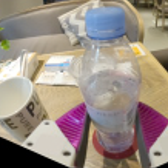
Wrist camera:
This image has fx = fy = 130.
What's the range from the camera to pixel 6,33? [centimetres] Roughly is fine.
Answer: 142 cm.
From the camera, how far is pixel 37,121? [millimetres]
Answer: 181 mm.
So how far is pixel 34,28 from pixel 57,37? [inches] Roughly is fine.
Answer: 14 in.
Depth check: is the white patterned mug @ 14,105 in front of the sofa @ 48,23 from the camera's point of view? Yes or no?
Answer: Yes.
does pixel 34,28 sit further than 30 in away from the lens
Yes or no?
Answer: Yes.
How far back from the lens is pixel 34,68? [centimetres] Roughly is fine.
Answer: 46 cm.
